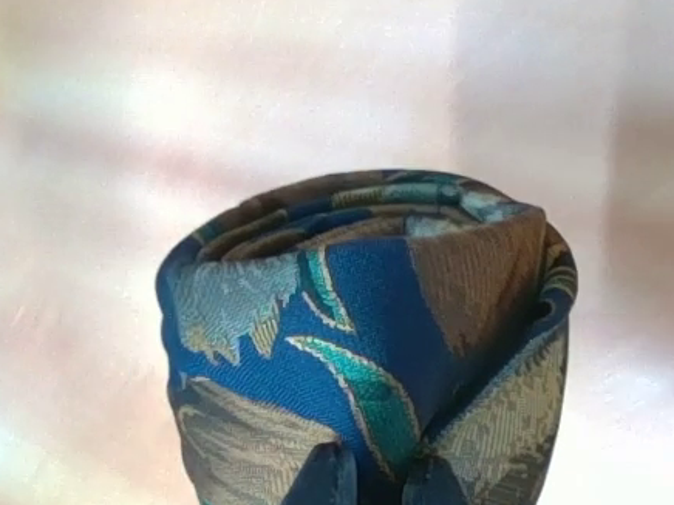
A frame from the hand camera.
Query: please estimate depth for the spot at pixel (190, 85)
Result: approx. 360 mm
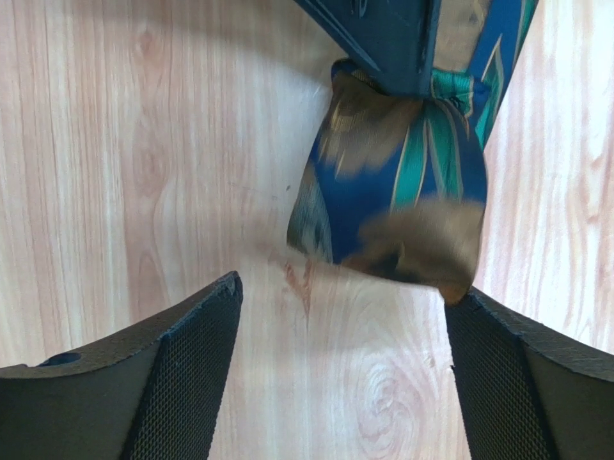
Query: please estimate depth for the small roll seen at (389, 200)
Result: approx. 113 mm
